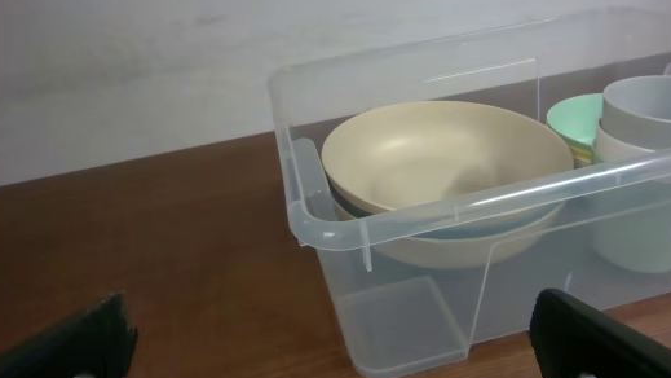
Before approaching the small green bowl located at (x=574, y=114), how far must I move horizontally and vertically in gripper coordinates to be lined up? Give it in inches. Right: 9 in and down: 2 in.
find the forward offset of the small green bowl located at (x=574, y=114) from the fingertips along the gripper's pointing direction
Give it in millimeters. Around 299 mm.
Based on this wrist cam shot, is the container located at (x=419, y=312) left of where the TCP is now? No.
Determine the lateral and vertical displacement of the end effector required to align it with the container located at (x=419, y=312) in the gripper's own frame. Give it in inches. Right: 2 in and down: 4 in.
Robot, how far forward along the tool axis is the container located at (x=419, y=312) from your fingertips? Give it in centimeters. Around 10 cm.
